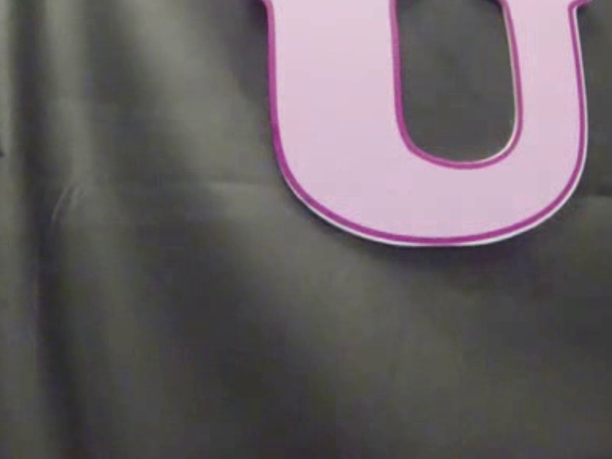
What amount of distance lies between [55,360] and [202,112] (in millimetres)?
214

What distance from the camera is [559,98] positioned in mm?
354

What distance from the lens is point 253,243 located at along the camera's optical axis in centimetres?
32.7

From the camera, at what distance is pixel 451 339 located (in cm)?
33.3

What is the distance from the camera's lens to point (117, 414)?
0.306 metres

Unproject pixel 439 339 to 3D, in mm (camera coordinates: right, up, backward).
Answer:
(90, -83, -332)

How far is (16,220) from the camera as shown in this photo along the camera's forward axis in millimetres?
310

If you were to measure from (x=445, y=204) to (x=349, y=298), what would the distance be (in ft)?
0.321

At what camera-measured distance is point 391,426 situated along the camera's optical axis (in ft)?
1.053

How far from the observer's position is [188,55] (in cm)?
33.6

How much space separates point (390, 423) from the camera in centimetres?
32.1

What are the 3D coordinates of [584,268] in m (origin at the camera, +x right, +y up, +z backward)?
(0.210, -0.029, -0.349)

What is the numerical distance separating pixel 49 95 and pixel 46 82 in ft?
0.040

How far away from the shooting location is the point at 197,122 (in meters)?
0.333

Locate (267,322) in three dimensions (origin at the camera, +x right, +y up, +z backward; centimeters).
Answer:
(-2.4, -6.7, -32.2)

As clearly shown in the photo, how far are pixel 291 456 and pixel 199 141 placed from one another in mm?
249

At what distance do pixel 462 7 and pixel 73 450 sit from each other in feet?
1.540

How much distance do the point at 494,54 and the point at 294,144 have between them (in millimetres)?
175
